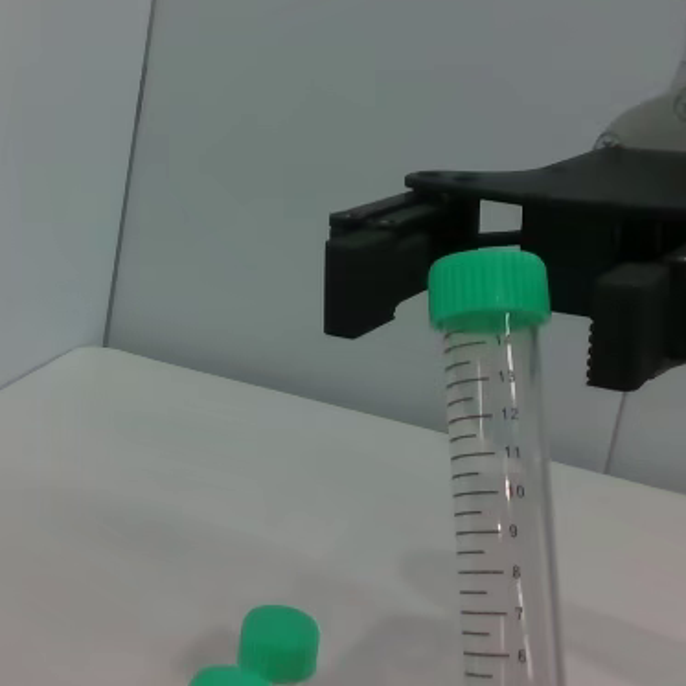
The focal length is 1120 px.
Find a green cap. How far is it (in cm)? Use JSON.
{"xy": [280, 637], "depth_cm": 29.5}
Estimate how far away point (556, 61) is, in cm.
75.8
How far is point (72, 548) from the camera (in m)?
0.549
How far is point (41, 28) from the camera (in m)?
0.675
